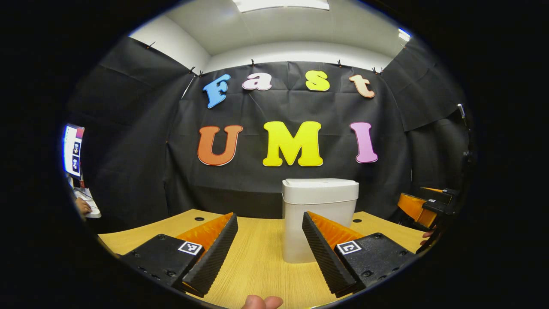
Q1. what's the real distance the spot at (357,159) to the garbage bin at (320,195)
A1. Going straight from the spot at (357,159) to the garbage bin at (320,195) covers 57.4 centimetres.

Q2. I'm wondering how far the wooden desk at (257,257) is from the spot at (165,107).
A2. The actual distance between the spot at (165,107) and the wooden desk at (257,257) is close to 113.0 centimetres.

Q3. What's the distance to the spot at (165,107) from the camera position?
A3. Looking through the camera, the spot at (165,107) is about 71.0 centimetres away.

